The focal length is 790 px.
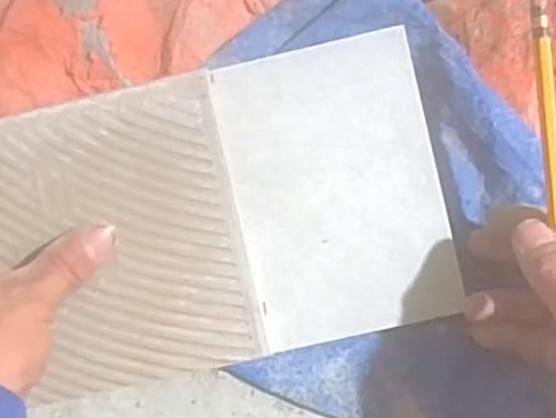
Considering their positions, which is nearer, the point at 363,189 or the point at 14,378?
the point at 14,378

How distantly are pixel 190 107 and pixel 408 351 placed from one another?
0.548ft

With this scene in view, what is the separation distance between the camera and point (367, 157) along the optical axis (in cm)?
39.7

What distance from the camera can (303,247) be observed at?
40.1 cm

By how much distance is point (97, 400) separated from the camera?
0.42m

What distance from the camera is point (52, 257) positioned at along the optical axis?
1.235 feet

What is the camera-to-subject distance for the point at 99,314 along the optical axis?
15.52 inches

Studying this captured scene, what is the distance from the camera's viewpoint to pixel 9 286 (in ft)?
1.17

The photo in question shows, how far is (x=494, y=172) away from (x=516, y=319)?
0.241 feet

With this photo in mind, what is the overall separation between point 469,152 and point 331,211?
7.7 cm

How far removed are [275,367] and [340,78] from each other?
152mm

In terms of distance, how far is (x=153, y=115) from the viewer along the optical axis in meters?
0.39

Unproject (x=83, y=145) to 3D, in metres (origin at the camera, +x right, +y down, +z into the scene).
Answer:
(-0.097, -0.032, 0.392)

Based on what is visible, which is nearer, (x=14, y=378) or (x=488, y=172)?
(x=14, y=378)

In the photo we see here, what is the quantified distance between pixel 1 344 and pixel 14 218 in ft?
0.28

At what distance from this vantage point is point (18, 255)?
39.4 cm

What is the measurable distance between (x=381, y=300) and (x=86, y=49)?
0.20 metres

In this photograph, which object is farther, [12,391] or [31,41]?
[31,41]

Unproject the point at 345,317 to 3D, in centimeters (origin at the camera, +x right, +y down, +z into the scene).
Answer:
(3.4, 5.5, 39.9)

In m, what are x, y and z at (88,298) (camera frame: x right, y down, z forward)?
(-0.095, 0.045, 0.393)

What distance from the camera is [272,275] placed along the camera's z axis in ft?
1.32
